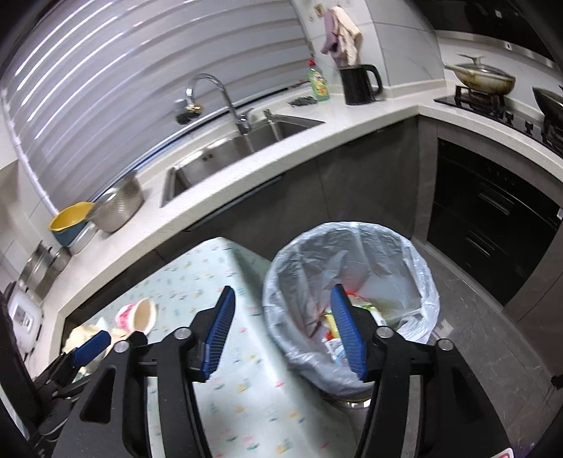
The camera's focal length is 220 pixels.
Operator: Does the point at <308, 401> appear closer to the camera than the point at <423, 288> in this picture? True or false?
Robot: true
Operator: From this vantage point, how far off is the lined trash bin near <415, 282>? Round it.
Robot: It's roughly 0.27 m from the lens.
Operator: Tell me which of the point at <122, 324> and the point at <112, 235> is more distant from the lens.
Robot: The point at <112, 235> is deeper.
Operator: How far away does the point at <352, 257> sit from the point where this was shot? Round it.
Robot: 0.41 m.
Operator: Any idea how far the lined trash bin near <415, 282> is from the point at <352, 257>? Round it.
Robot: About 0.15 m apart.
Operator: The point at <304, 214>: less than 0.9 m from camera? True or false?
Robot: true
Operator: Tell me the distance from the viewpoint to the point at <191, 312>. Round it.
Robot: Maybe 0.34 m.
